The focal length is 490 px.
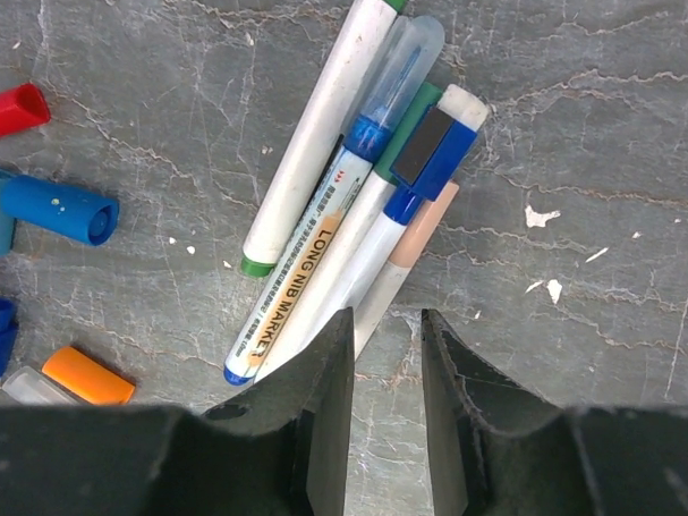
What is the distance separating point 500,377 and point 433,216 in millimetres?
65

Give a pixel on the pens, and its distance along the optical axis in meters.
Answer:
[314,160], 0.152 meters

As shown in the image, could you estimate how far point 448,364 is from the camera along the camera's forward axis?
9.6 centimetres

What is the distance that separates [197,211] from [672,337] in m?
0.17

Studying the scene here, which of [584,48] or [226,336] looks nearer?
[584,48]

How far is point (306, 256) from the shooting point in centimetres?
15.7

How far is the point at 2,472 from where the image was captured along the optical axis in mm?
34

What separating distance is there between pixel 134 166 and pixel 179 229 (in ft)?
0.08

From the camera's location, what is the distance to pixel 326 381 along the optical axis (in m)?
0.09

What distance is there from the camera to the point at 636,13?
131 millimetres

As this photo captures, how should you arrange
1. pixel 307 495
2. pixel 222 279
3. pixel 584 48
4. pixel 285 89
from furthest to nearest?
pixel 222 279 > pixel 285 89 > pixel 584 48 > pixel 307 495

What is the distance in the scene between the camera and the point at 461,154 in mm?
133

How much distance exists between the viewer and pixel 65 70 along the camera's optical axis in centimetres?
16.9

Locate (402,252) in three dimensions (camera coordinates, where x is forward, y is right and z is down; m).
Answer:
(0.150, 0.018, -0.002)

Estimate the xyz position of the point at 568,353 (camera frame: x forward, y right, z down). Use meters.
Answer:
(0.159, 0.076, 0.032)

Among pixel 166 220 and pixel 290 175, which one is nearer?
pixel 290 175

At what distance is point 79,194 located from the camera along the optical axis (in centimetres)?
17.1

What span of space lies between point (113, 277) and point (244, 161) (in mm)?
67
